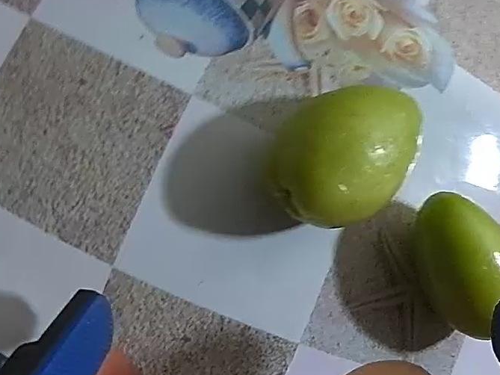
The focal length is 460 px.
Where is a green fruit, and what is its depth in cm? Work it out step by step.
Position in the image: (341, 157)
Opposite edges: (328, 226), (356, 86)
Span in the image = sqrt((356 - 328)^2 + (226 - 86)^2) = 143 px
Physical span ≈ 4.2 cm
Distance from the camera = focal length * physical span / span in the image = 460 * 4.2 / 143 = 13.5 cm
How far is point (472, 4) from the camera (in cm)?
18.8
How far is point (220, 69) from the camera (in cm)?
15.3
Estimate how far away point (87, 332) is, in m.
0.093
